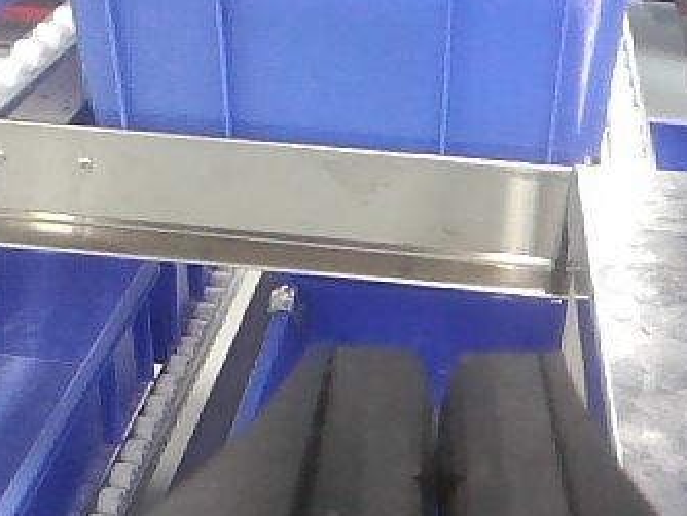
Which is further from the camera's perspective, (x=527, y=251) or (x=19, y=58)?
(x=19, y=58)

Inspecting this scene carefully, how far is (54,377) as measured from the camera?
1311mm

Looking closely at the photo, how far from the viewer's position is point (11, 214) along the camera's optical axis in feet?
2.308

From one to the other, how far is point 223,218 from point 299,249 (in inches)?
2.10

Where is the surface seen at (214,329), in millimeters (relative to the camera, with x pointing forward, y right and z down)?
(1349, -166, 93)

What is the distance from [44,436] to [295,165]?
1.595 feet

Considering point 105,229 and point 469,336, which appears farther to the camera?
point 469,336

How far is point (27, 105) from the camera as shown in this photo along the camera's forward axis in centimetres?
68.7

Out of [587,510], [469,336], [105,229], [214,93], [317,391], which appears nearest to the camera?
[587,510]

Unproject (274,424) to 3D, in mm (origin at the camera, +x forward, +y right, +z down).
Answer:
(104, -7, 17)

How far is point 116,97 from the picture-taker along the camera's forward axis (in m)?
0.649

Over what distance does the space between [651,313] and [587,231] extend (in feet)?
0.255

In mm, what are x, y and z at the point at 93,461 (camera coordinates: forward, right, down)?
(1131, -264, 215)

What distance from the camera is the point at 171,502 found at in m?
0.089

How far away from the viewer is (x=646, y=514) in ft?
0.294

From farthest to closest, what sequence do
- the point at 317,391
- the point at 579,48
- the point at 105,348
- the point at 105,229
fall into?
the point at 105,348 → the point at 105,229 → the point at 579,48 → the point at 317,391

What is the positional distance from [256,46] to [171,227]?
148 mm

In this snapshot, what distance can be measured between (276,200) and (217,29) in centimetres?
11.5

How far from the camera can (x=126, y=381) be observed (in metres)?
1.195

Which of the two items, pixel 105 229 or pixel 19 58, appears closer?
pixel 105 229

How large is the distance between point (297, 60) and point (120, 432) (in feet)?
2.379

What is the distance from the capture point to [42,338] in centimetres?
131.4

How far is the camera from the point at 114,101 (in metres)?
0.653
